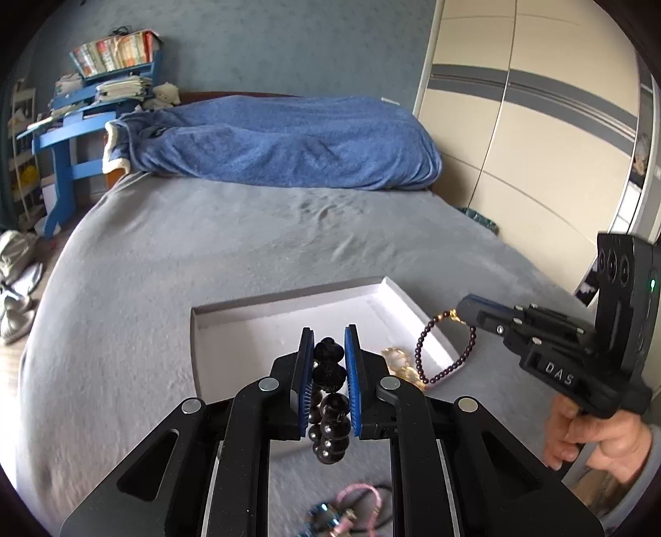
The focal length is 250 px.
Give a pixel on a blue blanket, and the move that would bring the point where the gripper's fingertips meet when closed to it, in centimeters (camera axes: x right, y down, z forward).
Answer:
(281, 141), offset (-18.0, -52.0, 70.3)

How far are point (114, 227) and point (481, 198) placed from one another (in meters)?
1.76

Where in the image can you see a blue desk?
[62,136]

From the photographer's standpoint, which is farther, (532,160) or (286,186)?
(532,160)

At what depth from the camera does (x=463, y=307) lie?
17.0 centimetres

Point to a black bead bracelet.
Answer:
(329, 397)

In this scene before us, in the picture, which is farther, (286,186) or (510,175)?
(510,175)

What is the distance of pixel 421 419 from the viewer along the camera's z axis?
0.199ft

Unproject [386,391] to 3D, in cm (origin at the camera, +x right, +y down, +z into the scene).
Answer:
(1.8, 3.8, 7.4)

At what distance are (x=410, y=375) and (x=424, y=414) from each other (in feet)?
0.82

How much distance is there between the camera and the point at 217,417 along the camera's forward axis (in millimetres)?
67

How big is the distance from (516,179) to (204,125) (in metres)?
1.59

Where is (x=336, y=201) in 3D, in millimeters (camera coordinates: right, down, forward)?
(19, -223, 774)

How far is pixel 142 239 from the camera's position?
416 mm

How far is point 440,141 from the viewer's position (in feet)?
5.18

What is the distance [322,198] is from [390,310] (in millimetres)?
506

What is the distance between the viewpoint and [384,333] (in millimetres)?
346

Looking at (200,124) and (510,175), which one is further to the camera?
(510,175)

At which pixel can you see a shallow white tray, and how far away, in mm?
(289, 318), 339 mm

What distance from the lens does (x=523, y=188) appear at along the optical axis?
1.07 m

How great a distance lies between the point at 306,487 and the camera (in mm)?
168

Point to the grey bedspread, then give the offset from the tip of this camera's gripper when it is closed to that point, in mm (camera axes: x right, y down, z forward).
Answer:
[165, 248], offset (-316, -82, 284)
